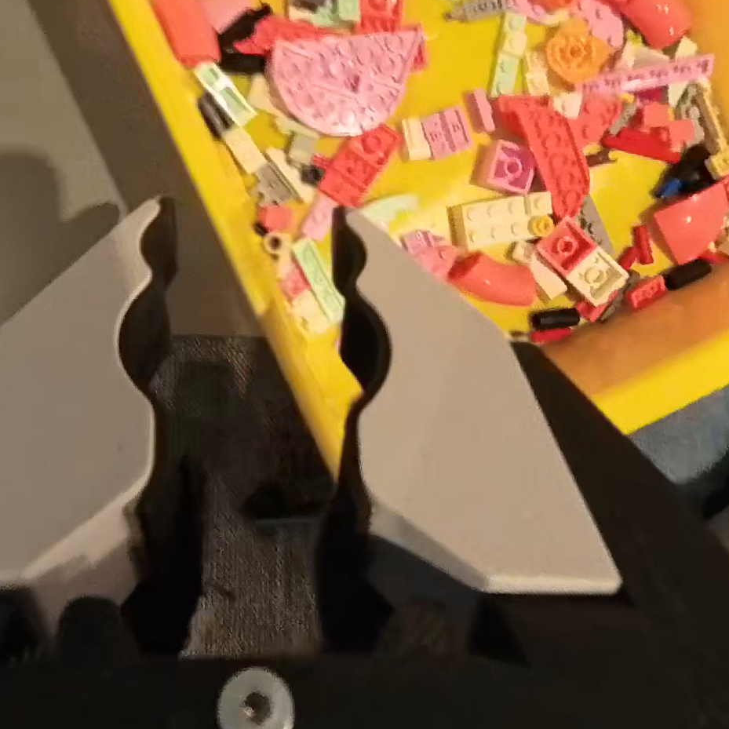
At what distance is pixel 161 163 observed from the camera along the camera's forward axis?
0.693ft

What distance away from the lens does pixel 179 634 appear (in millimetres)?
709

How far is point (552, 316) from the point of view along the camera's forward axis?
252mm

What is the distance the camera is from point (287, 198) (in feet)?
0.726

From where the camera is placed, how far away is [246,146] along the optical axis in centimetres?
21.0

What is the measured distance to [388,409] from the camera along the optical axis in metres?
0.086

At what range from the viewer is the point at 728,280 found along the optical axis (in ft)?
0.850

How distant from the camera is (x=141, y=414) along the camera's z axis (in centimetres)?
7.9

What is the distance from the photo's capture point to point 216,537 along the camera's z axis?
0.949 metres
